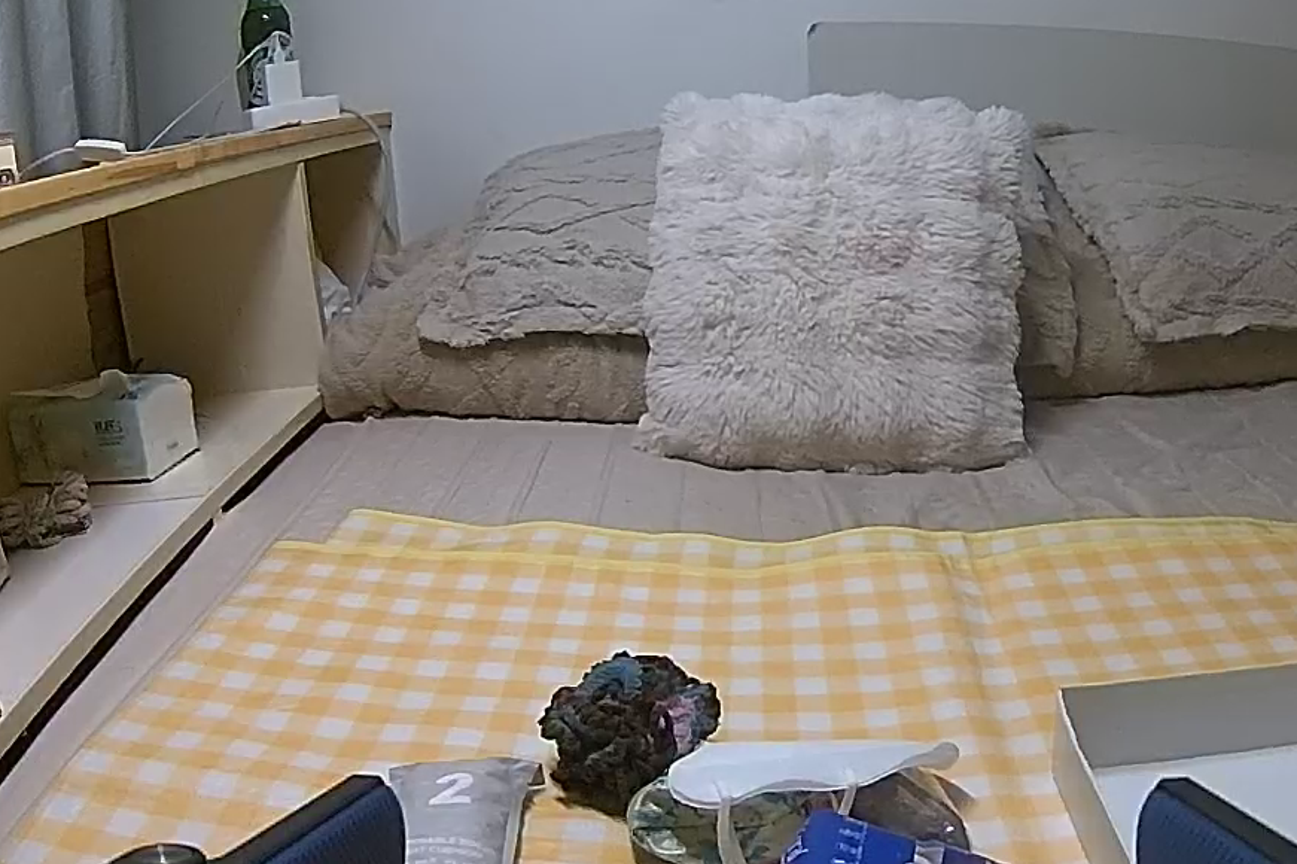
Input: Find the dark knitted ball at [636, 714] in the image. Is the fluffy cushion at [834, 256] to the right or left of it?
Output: Right
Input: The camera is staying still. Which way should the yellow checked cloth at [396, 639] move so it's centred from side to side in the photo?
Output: Right
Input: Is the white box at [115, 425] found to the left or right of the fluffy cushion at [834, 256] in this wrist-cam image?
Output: Left
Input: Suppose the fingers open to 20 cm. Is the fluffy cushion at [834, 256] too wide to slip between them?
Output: Yes
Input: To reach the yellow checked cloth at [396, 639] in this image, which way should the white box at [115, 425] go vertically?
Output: Down
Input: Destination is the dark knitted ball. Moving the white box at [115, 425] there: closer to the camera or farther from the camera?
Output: Closer
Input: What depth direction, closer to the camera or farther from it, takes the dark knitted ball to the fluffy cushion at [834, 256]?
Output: Farther
